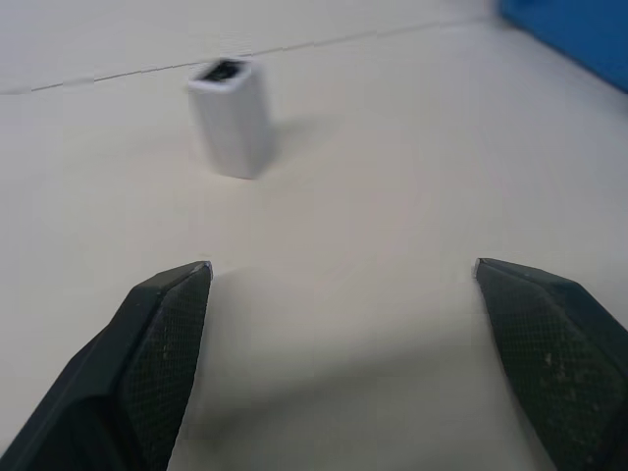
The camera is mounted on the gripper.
What's the camera's distance to the coupler at pixel <230, 115>? Answer in a sentence.
Along the camera's viewing axis, the coupler at pixel <230, 115> is 11.6 cm out.

Find the depth of the point at <577, 356>. Answer in a sentence.
The point at <577, 356> lies at roughly 6.2 cm from the camera.

What distance separates the point at <169, 309> from the coupler at pixel <230, 115>? Answer in a sentence.
The distance of the point at <169, 309> from the coupler at pixel <230, 115> is about 6.6 cm.

How far is the point at <531, 306> from where the picture was taken? Answer in a sentence.
The distance between the lens and the point at <531, 306> is 7.5 cm.

Depth of the point at <167, 446> from the viewer? Answer in a sentence.
The distance from the camera to the point at <167, 446> is 7.0 cm.

Figure out whether the point at <524, 300> or the point at <282, 287> is nearer the camera. Answer in a sentence.
Measured from the camera, the closer of the point at <282, 287> and the point at <524, 300> is the point at <524, 300>.

